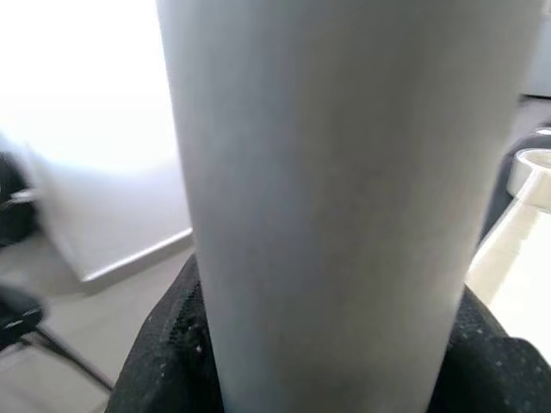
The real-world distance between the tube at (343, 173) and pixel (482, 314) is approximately 4.1 cm.
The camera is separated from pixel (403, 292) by 6.2 cm.
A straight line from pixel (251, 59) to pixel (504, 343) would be 6.6 cm long.
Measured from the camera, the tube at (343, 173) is 5.5 cm away.
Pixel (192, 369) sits 6.0 cm from the camera.
